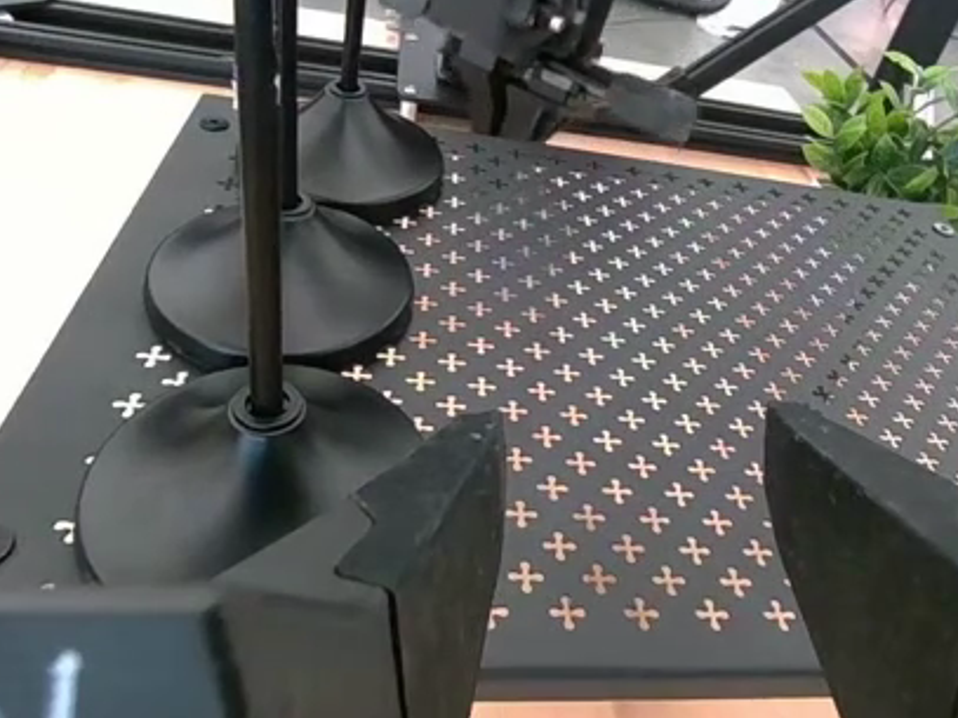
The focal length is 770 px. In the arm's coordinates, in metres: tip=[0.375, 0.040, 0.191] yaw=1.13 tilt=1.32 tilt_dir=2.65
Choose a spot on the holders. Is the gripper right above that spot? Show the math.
Holders: pixel (255, 471)
Spot straight below the gripper: (558, 682)
Gap right in the image ≈ -0.062 m
Gap up in the image ≈ 0.018 m
Image right, in the arm's axes = (cos(yaw), sin(yaw)) = (cos(1.13), sin(1.13)) = (0.427, 0.904)
Image up, in the arm's axes = (-sin(yaw), cos(yaw)) = (-0.904, 0.427)
Move = gap right × image right + gap up × image up = -0.062 × (0.427, 0.904) + 0.018 × (-0.904, 0.427) = (-0.043, -0.048) m
Goal = tip + move = (0.375, 0.040) + (-0.043, -0.048) = (0.332, -0.008) m
Distance to move = √((-0.043)² + (-0.048)²) = 0.064 m
Lined up (within 0.02 m)? 0.064 ≥ 0.02, so no
